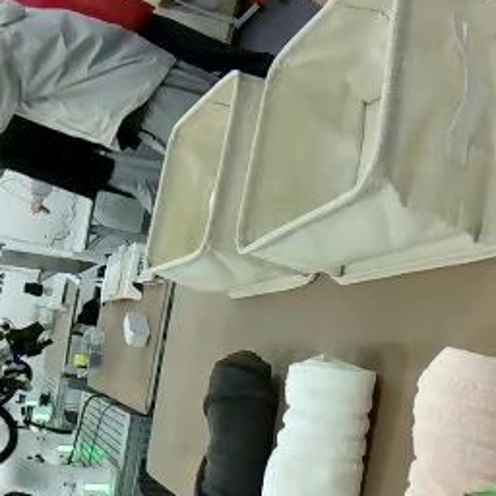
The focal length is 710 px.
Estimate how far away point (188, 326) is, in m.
1.191
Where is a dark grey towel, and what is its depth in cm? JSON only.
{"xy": [241, 403], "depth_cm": 77.9}
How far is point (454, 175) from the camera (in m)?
0.480
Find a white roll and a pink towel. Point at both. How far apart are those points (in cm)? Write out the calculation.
White roll: at (312, 475), depth ≈ 58.6 cm
Pink towel: at (473, 402), depth ≈ 42.8 cm
Difference in the image plane ≈ 12.2 cm
Depth difference = 58.6 − 42.8 = 15.8 cm
Distance = √(difference in the image plane² + depth difference²) = √(12.2² + 15.8²) = 20.0 cm
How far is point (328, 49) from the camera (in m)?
0.668
